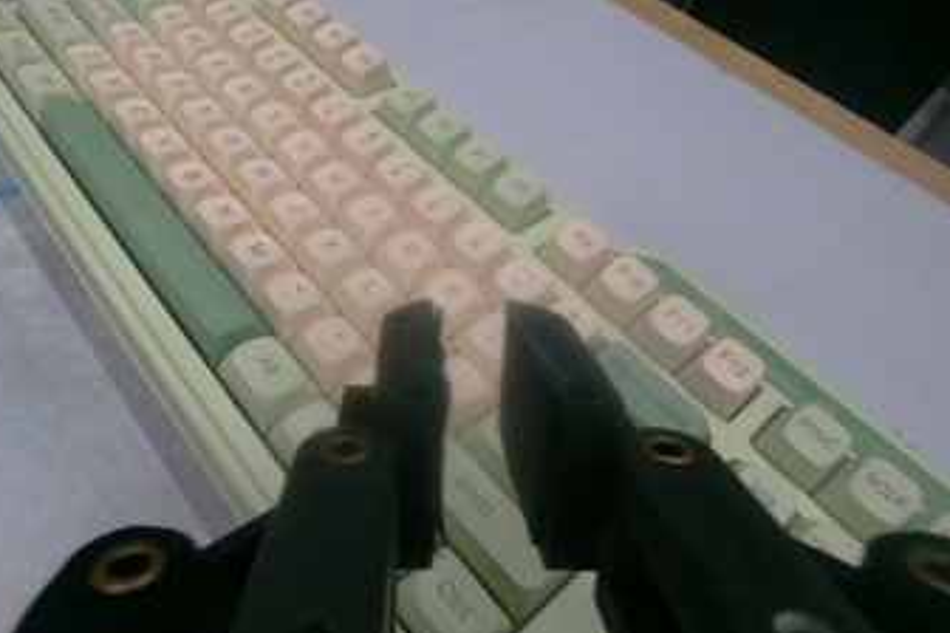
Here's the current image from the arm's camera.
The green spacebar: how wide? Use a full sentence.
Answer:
Edge to edge, the green spacebar spans 0.018 meters.
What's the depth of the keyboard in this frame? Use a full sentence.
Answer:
Along the camera's viewing axis, the keyboard is 0.193 meters out.
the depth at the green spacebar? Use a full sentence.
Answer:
Looking through the camera, the green spacebar is about 0.161 meters away.
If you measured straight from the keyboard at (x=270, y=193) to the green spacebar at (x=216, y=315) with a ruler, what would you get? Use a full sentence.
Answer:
The real-world distance between the keyboard at (x=270, y=193) and the green spacebar at (x=216, y=315) is approximately 0.051 meters.
